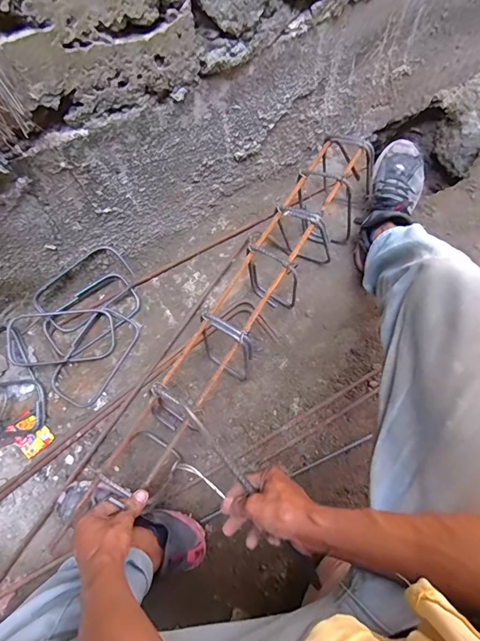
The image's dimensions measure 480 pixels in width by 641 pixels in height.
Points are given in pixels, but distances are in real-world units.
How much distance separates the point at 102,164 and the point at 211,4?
0.927ft

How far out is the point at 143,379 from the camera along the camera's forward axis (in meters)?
0.846

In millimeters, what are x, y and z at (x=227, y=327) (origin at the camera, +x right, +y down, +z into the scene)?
(-20, 11, 665)

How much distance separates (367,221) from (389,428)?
51.3 cm

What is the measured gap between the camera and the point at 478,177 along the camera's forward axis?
1.024 meters

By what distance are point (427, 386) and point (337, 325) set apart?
0.462m

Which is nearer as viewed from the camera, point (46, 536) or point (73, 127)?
point (73, 127)

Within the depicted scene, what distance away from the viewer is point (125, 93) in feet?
1.948

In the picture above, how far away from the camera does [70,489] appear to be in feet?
2.481

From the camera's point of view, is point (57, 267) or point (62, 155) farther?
point (57, 267)

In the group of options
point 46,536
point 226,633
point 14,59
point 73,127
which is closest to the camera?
point 226,633

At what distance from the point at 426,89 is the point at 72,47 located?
910mm

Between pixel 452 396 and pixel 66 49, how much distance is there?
61.3 centimetres

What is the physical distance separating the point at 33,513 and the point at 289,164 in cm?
93.2

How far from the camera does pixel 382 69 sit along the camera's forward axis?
886 millimetres

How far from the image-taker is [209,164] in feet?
2.667

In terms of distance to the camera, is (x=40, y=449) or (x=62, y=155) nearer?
(x=62, y=155)

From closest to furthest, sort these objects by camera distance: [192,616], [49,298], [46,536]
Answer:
1. [192,616]
2. [46,536]
3. [49,298]

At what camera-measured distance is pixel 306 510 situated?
1.430 ft

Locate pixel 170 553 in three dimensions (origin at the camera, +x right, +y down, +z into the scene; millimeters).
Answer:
(-110, 366, 633)

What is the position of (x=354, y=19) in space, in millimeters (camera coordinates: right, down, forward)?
(208, -546, 728)

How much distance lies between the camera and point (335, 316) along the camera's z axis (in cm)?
89.3

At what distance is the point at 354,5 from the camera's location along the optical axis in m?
0.700
